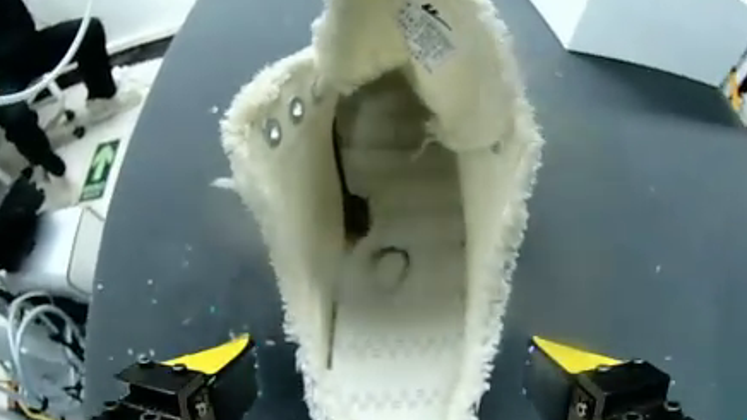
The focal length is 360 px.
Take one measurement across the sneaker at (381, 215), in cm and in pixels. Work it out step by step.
Physical size ≈ 9.0 cm
Opposite edges: (269, 253), (537, 163)
Apparent size = √((537 − 269)² + (253 − 163)²) = 283 px
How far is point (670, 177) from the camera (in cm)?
23.5
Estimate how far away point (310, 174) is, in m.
0.15
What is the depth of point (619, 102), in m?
0.27
